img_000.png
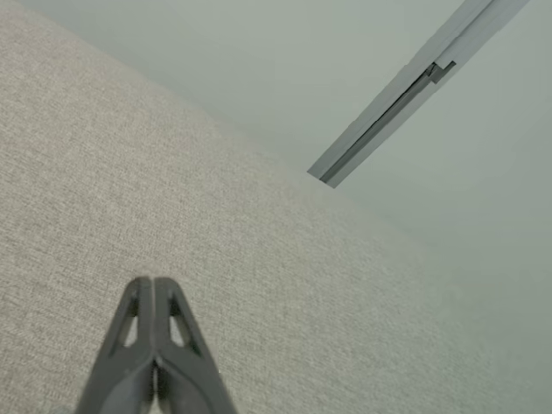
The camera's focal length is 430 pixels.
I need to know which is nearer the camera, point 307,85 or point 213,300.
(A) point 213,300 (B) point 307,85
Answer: A
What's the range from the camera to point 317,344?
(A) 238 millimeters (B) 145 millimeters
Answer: A
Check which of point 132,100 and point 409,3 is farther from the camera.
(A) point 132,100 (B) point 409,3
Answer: B
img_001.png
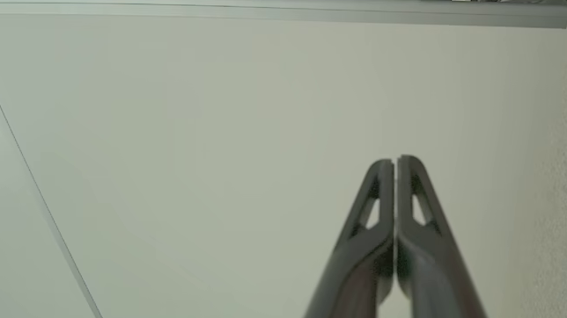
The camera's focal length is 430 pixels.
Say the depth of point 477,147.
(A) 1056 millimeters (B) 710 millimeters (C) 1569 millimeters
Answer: B
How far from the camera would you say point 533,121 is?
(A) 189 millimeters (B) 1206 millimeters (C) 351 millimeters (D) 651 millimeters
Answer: D
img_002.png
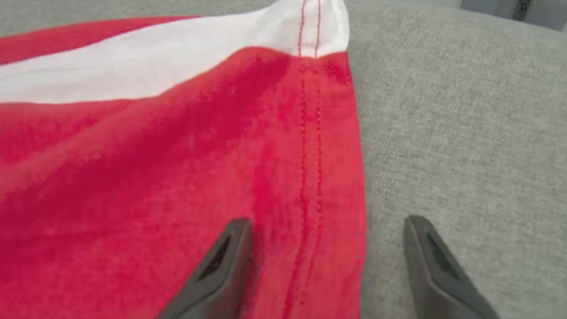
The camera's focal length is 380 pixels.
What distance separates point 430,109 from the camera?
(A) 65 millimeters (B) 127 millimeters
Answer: B
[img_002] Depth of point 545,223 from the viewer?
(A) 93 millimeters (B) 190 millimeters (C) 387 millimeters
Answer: A
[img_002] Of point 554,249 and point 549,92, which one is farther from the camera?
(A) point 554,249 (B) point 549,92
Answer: B
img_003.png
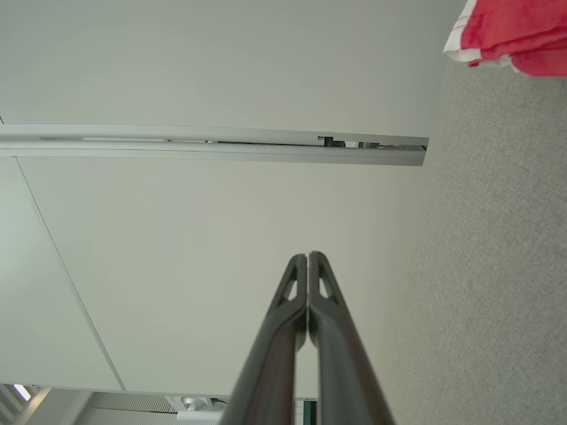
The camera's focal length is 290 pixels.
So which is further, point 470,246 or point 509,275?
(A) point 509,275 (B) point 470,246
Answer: B
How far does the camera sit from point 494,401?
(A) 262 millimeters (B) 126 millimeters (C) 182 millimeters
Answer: C
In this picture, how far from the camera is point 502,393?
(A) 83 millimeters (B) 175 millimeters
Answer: B
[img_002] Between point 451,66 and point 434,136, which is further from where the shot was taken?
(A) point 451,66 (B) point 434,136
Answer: A
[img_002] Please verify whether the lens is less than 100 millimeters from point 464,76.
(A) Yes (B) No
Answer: B
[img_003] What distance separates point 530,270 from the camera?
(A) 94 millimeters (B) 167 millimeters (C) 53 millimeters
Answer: B
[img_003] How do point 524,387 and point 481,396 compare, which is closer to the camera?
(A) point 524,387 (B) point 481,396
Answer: A
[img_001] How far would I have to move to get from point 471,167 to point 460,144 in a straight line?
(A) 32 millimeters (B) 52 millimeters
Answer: B
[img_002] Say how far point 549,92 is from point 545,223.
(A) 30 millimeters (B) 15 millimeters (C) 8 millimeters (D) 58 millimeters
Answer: D
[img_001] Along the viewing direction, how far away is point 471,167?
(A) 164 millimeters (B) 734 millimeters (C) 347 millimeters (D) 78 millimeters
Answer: B
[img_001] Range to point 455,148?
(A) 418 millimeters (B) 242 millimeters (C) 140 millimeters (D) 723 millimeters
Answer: D
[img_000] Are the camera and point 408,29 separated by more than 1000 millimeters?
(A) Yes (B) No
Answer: B
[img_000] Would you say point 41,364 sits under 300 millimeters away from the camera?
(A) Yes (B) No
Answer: A
